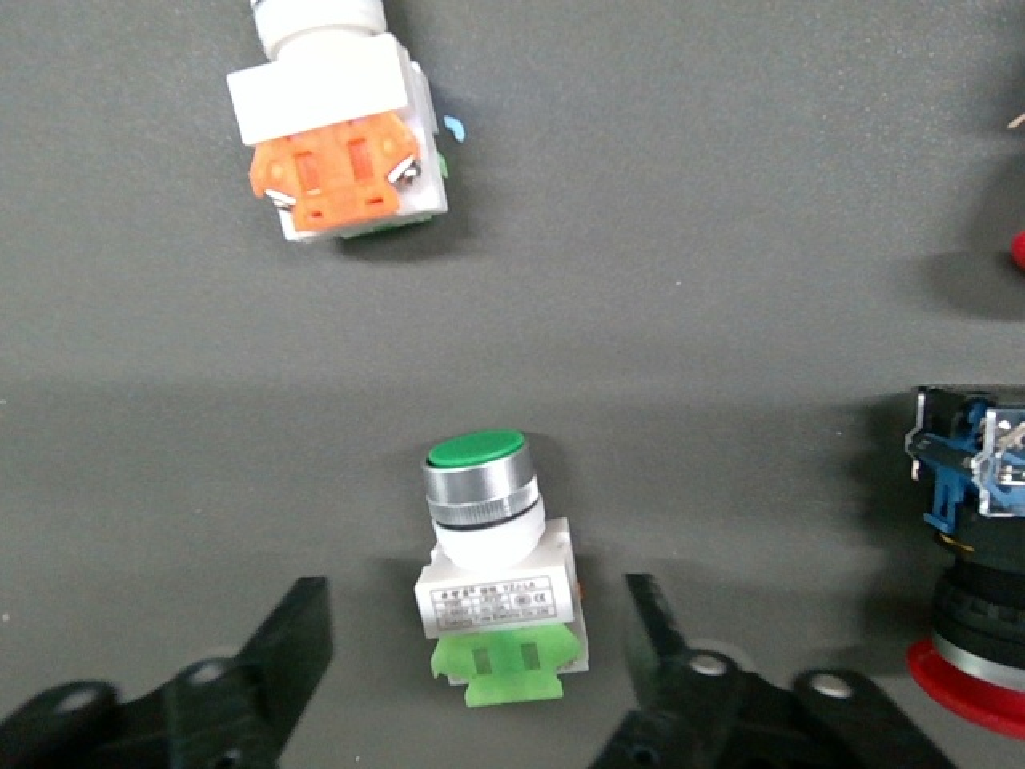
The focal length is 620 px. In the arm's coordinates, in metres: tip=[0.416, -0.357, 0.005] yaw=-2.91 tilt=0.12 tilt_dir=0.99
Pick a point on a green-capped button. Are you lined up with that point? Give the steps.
Green-capped button: at (486, 591)
Going straight down, the gripper lands at: (478, 626)
Gap right in the picture ≈ 0.004 m
Gap up in the picture ≈ 0.018 m
Picture right, in the arm's axes = (cos(yaw), sin(yaw)) = (cos(-2.91), sin(-2.91)) = (-0.973, -0.230)
Picture up, in the arm's axes = (-sin(yaw), cos(yaw)) = (0.230, -0.973)
Move = gap right × picture right + gap up × picture up = 0.004 × (-0.973, -0.230) + 0.018 × (0.230, -0.973) = (0.000, -0.018) m
Target = tip + move = (0.416, -0.357) + (0.000, -0.018) = (0.416, -0.375) m
Length of the move = √(0.000² + (-0.018)²) = 0.018 m
Lined up (within 0.02 m)? 0.018 < 0.02, so yes
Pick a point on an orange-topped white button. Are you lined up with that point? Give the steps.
Orange-topped white button: at (343, 148)
Going straight down, the gripper lands at: (478, 626)
Gap right in the picture ≈ -0.023 m
Gap up in the picture ≈ 0.117 m
Picture right, in the arm's axes = (cos(yaw), sin(yaw)) = (cos(-2.91), sin(-2.91)) = (-0.973, -0.230)
Picture up, in the arm's axes = (-sin(yaw), cos(yaw)) = (0.230, -0.973)
Move = gap right × picture right + gap up × picture up = -0.023 × (-0.973, -0.230) + 0.117 × (0.230, -0.973) = (0.049, -0.109) m
Target = tip + move = (0.416, -0.357) + (0.049, -0.109) = (0.465, -0.466) m
Length of the move = √(0.049² + (-0.109)²) = 0.120 m
Lined up (within 0.02 m)? 0.120 ≥ 0.02, so no
